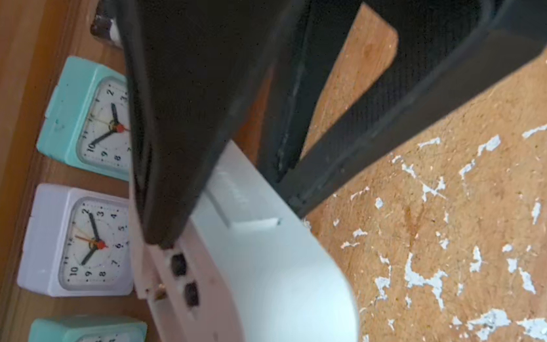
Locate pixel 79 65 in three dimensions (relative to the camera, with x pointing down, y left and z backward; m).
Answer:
(-0.057, 0.113, -0.282)

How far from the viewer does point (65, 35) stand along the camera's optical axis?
0.396 metres

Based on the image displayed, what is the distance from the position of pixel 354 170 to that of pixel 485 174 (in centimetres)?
19.3

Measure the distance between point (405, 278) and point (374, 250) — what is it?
24 mm

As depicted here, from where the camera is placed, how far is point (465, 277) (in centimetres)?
24.5

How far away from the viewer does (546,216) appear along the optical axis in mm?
235

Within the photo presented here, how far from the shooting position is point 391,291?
0.260 m

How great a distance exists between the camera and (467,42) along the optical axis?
2.63 inches

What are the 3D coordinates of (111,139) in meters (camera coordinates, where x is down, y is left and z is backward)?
(-0.017, 0.101, -0.296)

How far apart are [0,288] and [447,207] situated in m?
0.351

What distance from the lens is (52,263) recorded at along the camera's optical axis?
260 mm

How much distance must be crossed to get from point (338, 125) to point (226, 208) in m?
0.028

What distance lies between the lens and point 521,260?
0.236 m

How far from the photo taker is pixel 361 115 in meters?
0.085

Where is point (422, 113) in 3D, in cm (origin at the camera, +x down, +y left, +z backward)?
(-1.0, -2.8, -8.0)

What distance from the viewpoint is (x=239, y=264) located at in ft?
0.263
